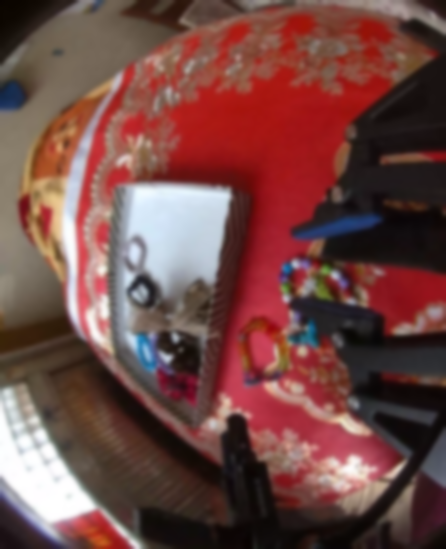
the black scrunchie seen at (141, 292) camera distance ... 31.1 centimetres
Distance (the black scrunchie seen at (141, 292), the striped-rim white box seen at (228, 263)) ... 19.6 centimetres
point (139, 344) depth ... 33.2 centimetres
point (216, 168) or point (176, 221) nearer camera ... point (216, 168)
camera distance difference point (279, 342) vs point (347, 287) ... 4.0 centimetres
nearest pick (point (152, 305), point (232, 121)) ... point (232, 121)
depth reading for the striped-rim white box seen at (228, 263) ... 19.3 centimetres
